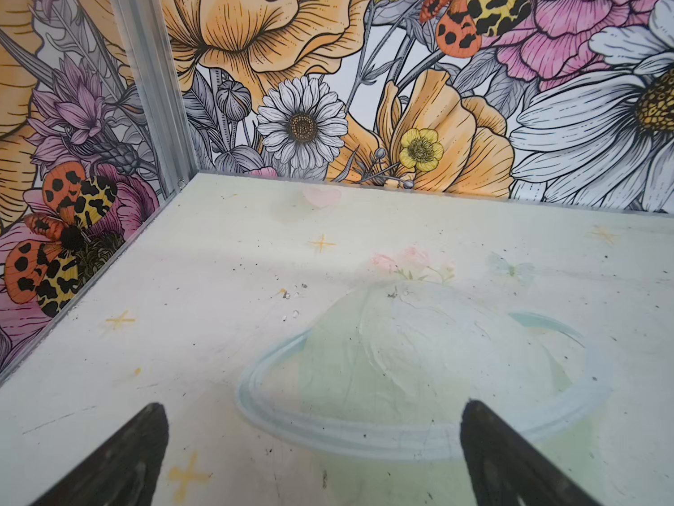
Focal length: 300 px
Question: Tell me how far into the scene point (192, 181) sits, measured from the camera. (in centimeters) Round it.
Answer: 41

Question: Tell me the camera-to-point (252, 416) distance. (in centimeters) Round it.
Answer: 20

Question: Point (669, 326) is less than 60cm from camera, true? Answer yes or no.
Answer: Yes

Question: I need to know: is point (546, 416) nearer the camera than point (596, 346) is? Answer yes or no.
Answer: Yes

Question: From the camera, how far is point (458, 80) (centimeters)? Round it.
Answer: 37

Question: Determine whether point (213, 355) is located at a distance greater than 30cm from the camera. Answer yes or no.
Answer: No

